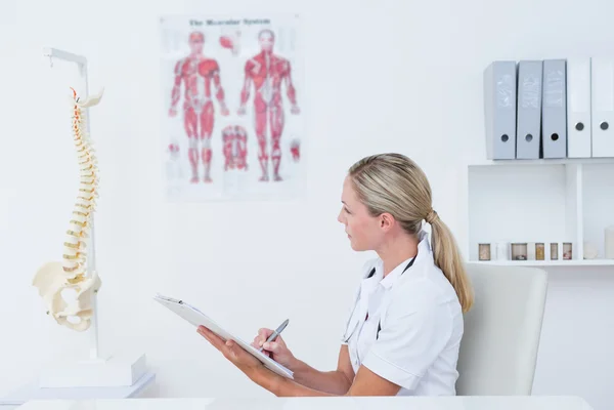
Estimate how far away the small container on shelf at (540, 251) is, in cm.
245.5
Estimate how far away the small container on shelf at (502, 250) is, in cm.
247.1
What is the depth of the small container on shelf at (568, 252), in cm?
244.7
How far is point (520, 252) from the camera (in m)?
2.465
